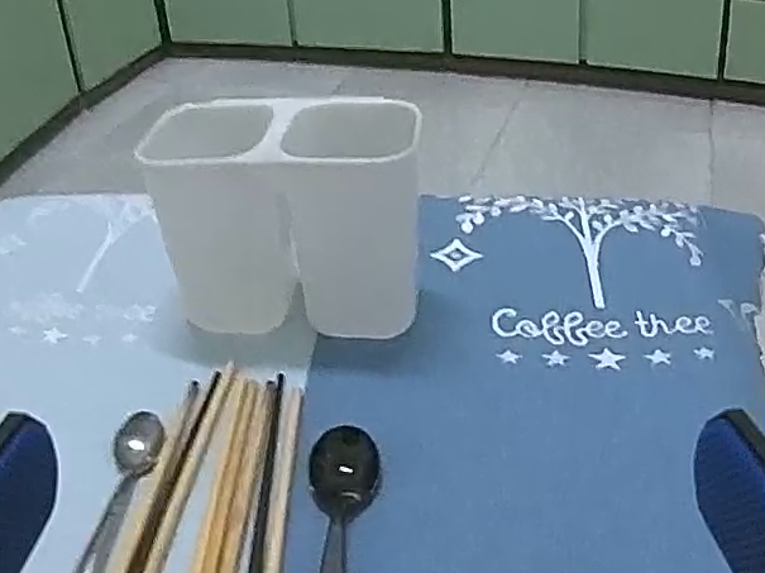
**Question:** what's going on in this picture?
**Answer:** a gripper is over a two-tone blue cloth with an empty white two-part holder, a bunch of chopsticks and two spoons on it.

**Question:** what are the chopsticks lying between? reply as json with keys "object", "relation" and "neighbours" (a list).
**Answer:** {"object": "chopsticks", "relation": "between", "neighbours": ["silvery spoon", "dark spoon"]}

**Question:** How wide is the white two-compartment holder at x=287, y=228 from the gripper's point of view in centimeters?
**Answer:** Approximately 14.4 cm.

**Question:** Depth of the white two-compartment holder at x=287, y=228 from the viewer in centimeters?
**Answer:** Approximately 42.2 cm.

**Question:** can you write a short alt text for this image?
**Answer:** chopsticks and two spoons in front of an empty white holder on a blue printed mat.

